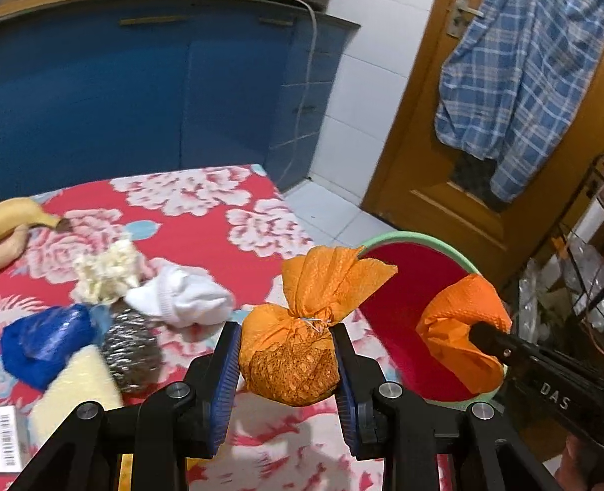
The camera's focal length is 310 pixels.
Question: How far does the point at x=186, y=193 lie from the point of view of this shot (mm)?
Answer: 356 mm

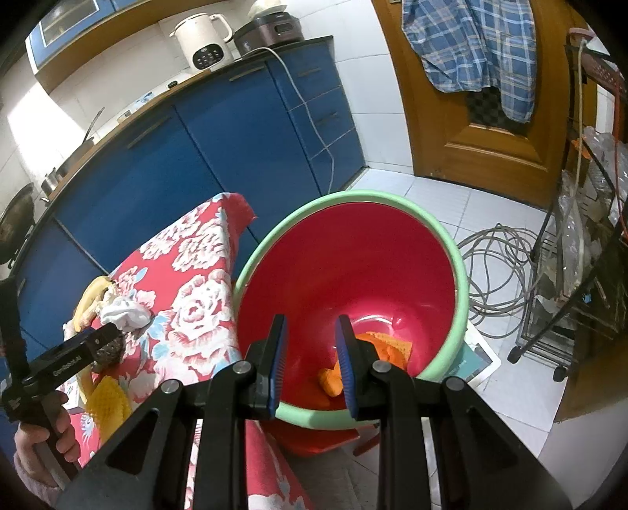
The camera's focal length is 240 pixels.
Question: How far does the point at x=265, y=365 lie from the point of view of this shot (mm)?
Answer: 82 mm

